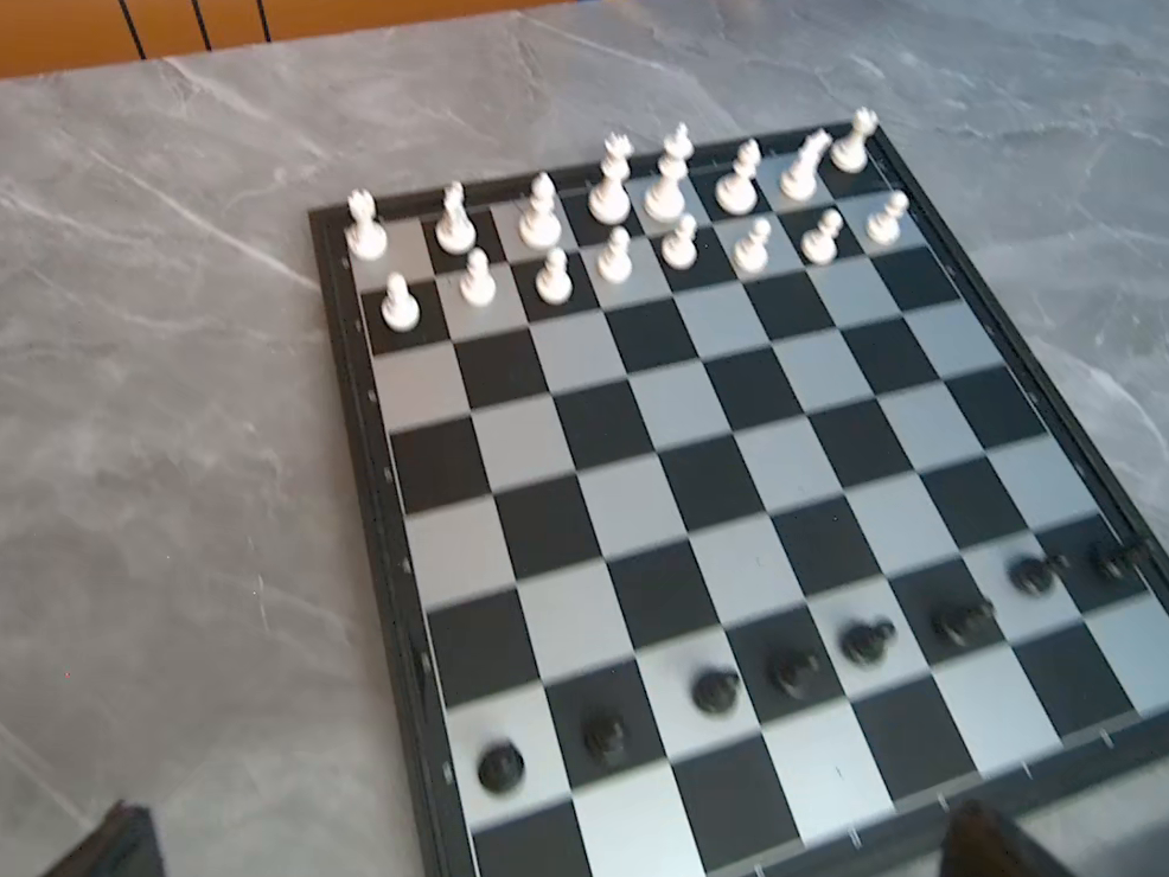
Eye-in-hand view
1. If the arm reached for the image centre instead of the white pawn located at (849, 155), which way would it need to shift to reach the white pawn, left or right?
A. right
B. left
A
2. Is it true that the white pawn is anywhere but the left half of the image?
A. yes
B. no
A
